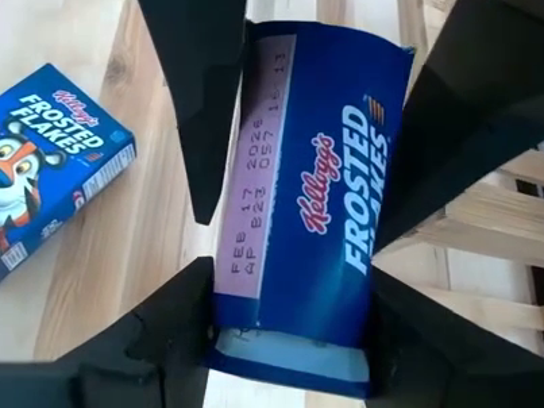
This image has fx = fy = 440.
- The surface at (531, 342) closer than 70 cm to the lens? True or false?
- true
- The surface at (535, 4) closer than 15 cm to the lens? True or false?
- true
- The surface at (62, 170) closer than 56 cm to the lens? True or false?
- true
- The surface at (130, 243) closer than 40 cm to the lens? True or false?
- true
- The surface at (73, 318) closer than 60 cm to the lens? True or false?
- true
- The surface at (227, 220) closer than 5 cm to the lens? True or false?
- false
